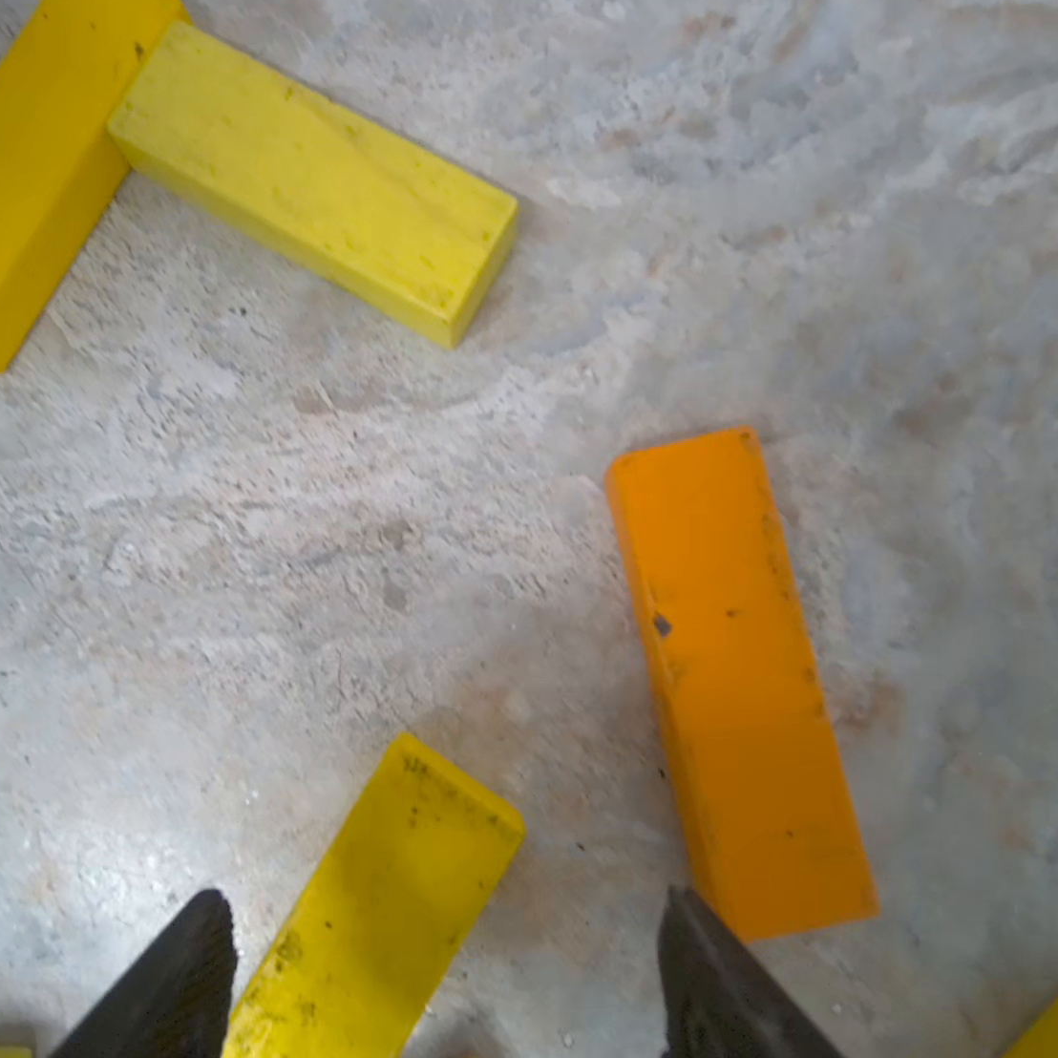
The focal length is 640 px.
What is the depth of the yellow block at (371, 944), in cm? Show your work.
True size ~ 3.0 cm
Endpoints: (297, 901), (439, 985)
Size in pixels = sqrt((439 - 297)**2 + (985 - 901)**2) = 165 px
Distance = focal length * true size / size in pixels = 640 * 3.0 / 165 = 11.6 cm
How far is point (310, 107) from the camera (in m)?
0.142
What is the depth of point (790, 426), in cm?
14.4
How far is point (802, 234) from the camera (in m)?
0.150
